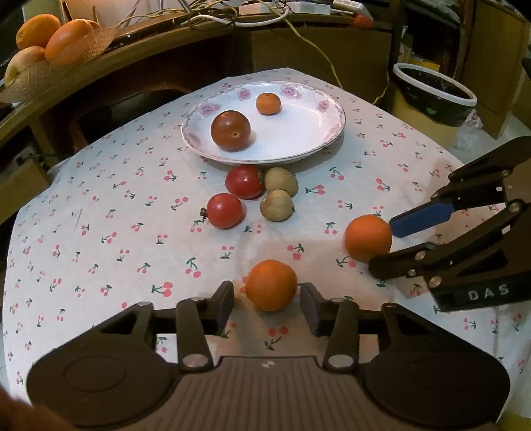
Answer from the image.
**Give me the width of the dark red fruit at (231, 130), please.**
4.1 centimeters wide.

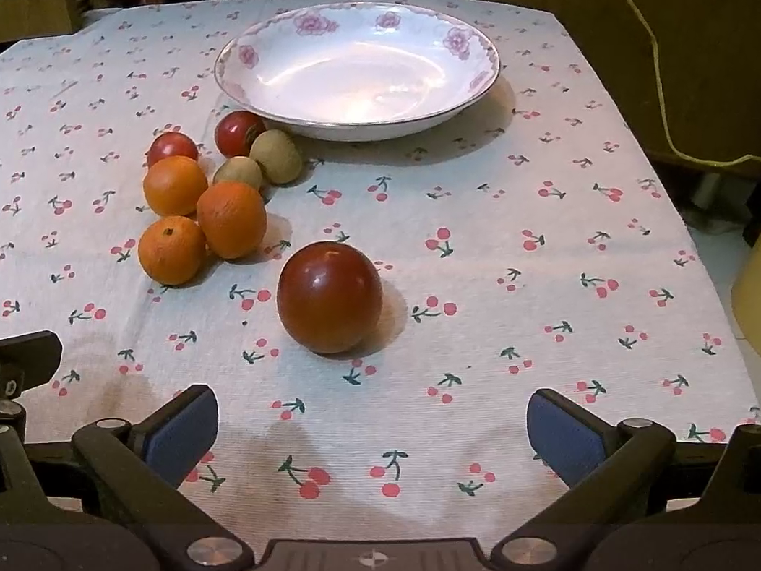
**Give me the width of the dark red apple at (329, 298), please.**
4.0 centimeters wide.

